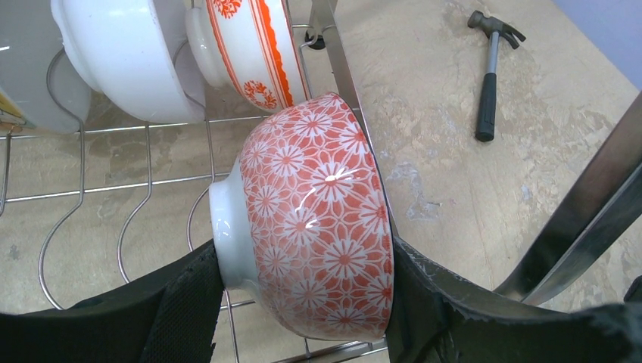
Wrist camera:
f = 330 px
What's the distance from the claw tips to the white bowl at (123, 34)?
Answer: 5.0 in
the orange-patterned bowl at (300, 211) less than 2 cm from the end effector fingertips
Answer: no
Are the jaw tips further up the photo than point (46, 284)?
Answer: yes
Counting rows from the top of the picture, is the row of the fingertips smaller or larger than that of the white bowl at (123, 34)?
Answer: larger
